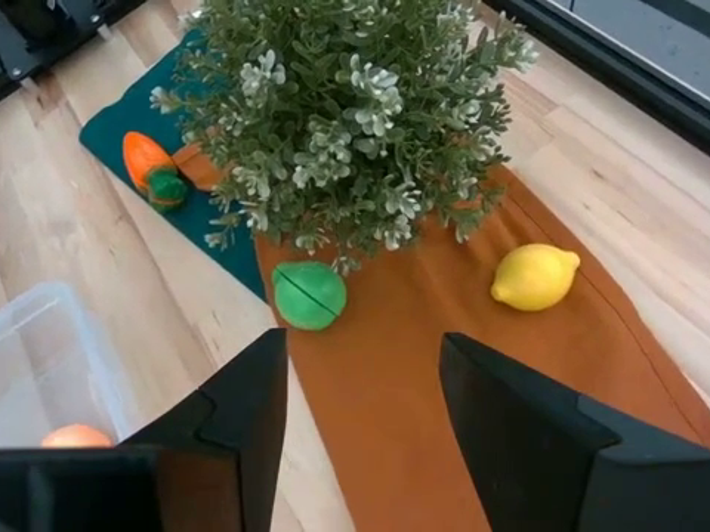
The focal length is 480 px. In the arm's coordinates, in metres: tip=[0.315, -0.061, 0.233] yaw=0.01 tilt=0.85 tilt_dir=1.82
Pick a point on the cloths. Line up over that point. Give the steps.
Cloths: pixel (419, 399)
Where the gripper would land: (420, 453)
Offset right in the image ≈ 0.002 m
Offset up in the image ≈ 0.034 m
Image right, in the arm's axes = (cos(yaw), sin(yaw)) = (cos(0.01), sin(0.01)) = (1.000, 0.010)
Image up, in the arm's axes = (-sin(yaw), cos(yaw)) = (-0.010, 1.000)
Move = offset right · image right + offset up · image up = 0.002 · (1.000, 0.010) + 0.034 · (-0.010, 1.000) = (0.002, 0.034) m
Goal = tip + move = (0.315, -0.061) + (0.002, 0.034) = (0.317, -0.027) m
Length of the move = √(0.002² + 0.034²) = 0.034 m
Lined up before the move (within 0.02 m)? 0.034 ≥ 0.02, so no
